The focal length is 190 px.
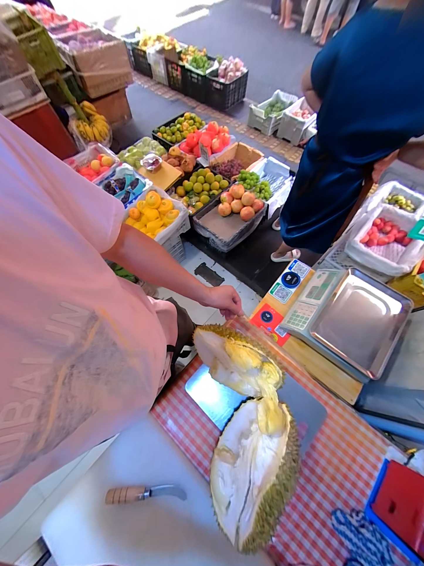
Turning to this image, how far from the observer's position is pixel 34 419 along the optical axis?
0.193m

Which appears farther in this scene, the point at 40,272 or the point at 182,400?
the point at 182,400

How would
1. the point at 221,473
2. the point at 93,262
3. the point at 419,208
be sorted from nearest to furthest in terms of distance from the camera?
1. the point at 93,262
2. the point at 221,473
3. the point at 419,208

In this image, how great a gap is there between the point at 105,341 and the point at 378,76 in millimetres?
985

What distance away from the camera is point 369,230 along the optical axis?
3.521 feet

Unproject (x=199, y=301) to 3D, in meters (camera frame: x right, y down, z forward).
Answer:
(-0.032, 0.048, 0.498)

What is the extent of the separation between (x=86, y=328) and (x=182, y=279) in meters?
0.253

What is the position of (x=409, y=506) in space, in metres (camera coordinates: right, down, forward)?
(0.403, 0.457, 0.391)

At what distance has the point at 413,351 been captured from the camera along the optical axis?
2.147ft

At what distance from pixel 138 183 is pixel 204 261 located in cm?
80.1

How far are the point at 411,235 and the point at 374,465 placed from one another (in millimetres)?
1140

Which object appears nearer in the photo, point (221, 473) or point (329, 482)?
point (221, 473)

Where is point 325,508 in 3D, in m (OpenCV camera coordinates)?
(0.272, 0.540, 0.459)

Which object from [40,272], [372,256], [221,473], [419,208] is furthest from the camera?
[419,208]

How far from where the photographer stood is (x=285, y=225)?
1412 mm

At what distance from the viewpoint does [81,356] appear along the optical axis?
0.237m

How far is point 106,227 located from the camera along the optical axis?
0.314m

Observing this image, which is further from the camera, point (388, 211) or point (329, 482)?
point (388, 211)

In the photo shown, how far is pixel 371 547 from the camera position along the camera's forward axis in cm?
40.6

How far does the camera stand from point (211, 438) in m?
0.511

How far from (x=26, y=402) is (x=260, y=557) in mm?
580

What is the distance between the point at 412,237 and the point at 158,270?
1382 mm

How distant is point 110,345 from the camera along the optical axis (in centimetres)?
26.3
